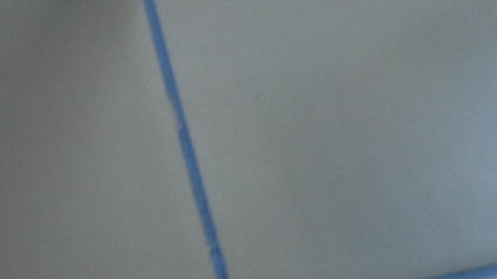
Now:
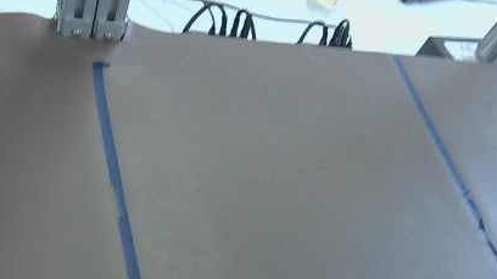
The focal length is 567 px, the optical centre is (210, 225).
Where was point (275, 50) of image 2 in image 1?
out of view
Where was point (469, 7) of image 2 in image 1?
out of view
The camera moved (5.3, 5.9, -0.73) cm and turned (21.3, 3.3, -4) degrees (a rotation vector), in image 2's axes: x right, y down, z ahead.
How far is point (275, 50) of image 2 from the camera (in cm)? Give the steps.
Same point in image 1: out of view, so can't triangulate
Depth ~ 73.9 cm
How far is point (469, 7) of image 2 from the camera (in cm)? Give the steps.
Same point in image 1: out of view, so can't triangulate
Depth ~ 108.4 cm
